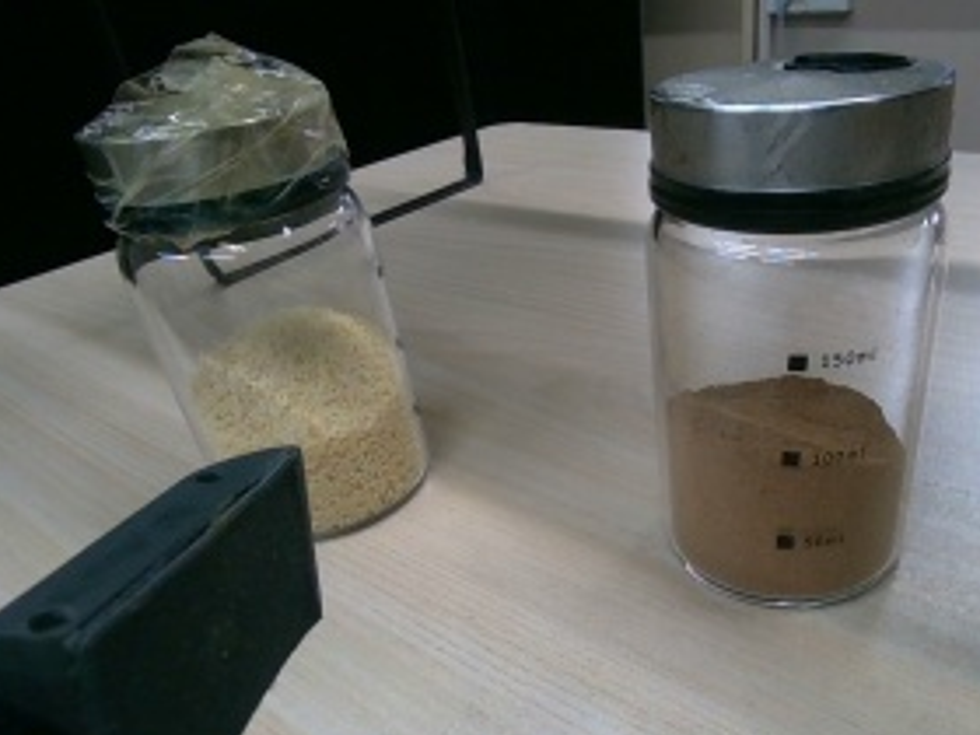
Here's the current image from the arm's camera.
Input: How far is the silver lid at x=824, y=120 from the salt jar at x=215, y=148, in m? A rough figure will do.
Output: 0.12
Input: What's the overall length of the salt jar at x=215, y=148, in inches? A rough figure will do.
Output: 5
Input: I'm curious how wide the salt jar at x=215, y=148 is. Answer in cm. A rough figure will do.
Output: 6
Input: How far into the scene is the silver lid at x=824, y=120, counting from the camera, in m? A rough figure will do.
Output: 0.12
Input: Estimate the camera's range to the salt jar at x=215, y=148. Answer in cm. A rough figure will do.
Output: 16
